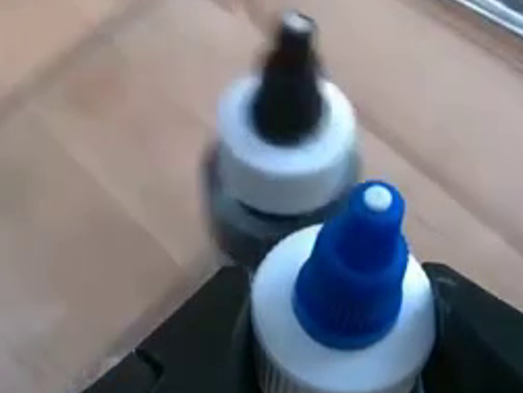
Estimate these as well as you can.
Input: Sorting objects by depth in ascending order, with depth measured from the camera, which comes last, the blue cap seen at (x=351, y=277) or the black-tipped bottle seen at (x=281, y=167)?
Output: the black-tipped bottle
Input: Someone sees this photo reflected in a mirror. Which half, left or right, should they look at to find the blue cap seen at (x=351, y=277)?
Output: left
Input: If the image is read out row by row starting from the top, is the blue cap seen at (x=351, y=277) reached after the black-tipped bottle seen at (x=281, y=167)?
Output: yes
